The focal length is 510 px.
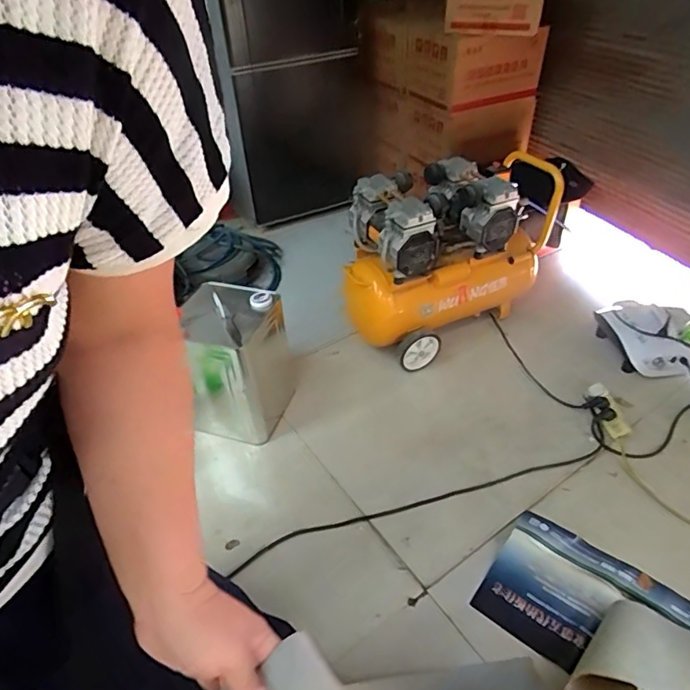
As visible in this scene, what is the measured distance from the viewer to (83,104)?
0.583ft

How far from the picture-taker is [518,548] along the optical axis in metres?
1.111

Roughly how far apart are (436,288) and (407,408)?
364 millimetres

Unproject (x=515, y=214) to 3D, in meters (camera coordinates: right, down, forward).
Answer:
(0.484, -0.372, 1.438)

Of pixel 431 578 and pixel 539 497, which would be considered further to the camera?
pixel 539 497

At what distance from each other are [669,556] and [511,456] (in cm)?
38.9

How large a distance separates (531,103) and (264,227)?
1261 mm

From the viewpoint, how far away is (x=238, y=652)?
0.344 metres

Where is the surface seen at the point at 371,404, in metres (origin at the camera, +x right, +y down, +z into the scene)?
(0.079, 0.179, 1.522)

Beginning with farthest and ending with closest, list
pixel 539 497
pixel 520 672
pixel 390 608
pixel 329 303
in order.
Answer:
pixel 329 303 → pixel 539 497 → pixel 390 608 → pixel 520 672

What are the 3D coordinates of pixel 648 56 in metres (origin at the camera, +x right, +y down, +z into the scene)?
(0.839, -0.796, 1.398)

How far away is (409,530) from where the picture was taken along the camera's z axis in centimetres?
116.6

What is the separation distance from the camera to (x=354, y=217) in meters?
1.462

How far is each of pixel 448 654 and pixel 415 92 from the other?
1.846 m

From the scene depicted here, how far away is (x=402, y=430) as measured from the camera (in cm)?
145.4

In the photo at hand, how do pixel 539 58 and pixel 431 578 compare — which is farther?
pixel 539 58

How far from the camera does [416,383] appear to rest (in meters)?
1.571

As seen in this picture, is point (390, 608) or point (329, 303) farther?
point (329, 303)

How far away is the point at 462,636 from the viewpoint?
978 millimetres

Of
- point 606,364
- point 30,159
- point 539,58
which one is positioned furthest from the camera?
point 539,58

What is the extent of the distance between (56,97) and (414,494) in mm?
1190

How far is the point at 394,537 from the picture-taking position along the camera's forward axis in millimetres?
1148

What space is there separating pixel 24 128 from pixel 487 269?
1.489 meters
